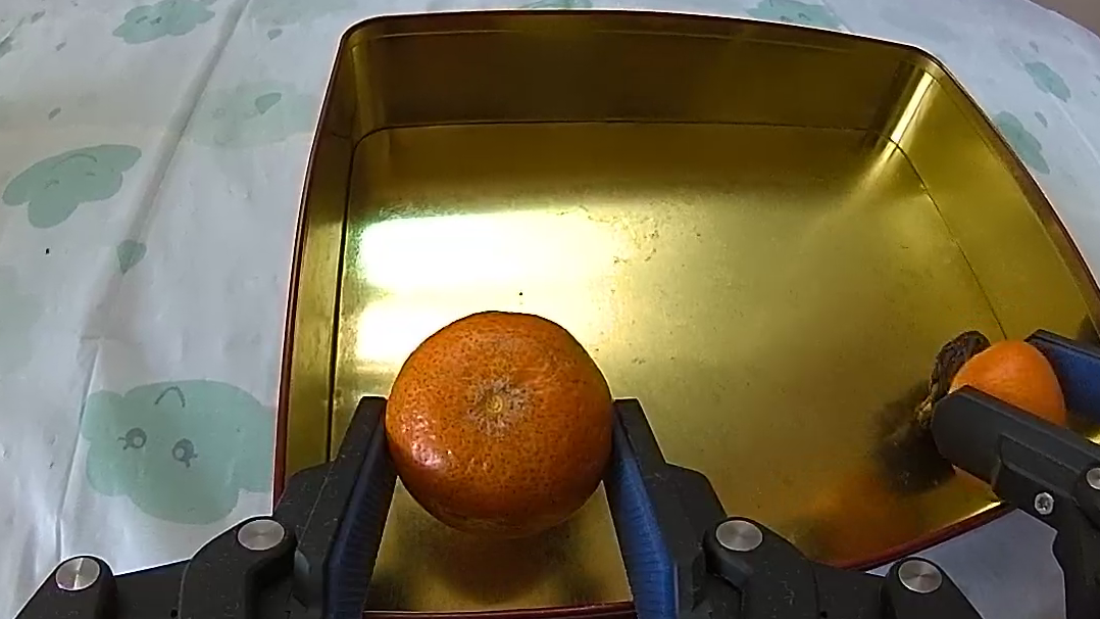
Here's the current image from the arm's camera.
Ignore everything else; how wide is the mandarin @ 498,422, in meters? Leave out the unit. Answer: 0.039
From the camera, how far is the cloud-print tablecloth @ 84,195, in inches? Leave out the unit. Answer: 8.2
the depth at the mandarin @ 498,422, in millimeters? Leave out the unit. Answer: 99
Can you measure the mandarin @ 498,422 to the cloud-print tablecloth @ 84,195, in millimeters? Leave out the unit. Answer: 204
